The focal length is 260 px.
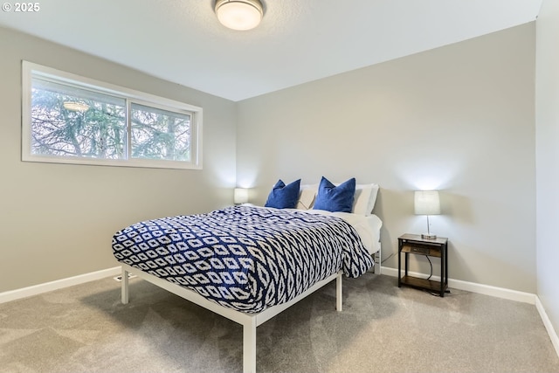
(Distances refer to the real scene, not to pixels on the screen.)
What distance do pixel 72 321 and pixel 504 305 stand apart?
3.49 metres

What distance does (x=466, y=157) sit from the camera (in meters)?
2.60

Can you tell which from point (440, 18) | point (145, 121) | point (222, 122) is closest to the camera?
point (440, 18)

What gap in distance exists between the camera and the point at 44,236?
259cm

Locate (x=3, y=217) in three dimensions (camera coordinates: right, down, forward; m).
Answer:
(-2.46, 0.28, 2.37)

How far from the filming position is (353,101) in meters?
3.32

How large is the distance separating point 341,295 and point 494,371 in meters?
0.99

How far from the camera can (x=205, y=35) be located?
247cm

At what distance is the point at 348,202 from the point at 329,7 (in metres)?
1.82

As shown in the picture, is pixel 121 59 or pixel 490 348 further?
pixel 121 59

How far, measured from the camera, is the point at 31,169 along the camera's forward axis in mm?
2510

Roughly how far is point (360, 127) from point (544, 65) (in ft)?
5.35

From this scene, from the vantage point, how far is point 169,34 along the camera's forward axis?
2.45 metres

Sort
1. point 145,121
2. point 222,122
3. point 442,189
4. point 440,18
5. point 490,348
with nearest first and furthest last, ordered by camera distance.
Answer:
point 490,348
point 440,18
point 442,189
point 145,121
point 222,122

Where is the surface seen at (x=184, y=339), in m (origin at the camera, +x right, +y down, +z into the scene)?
(-0.64, 1.03, 1.78)

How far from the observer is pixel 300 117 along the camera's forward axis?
149 inches

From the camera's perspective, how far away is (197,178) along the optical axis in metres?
3.96

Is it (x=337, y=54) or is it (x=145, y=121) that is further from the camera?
(x=145, y=121)

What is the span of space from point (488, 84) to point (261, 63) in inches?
90.7

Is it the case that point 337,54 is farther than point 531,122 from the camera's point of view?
Yes

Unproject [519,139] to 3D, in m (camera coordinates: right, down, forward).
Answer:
(2.14, -0.42, 2.37)

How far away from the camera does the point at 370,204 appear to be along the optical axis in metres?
3.03

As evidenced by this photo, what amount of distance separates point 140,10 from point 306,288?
2487 millimetres
